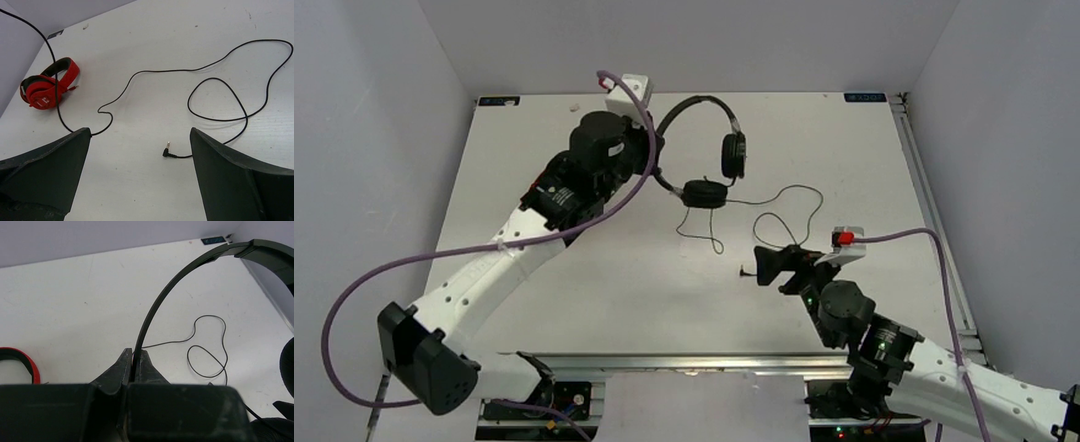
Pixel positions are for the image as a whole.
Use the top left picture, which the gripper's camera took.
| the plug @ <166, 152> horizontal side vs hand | Right. |
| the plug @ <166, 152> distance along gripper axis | 6 cm. |
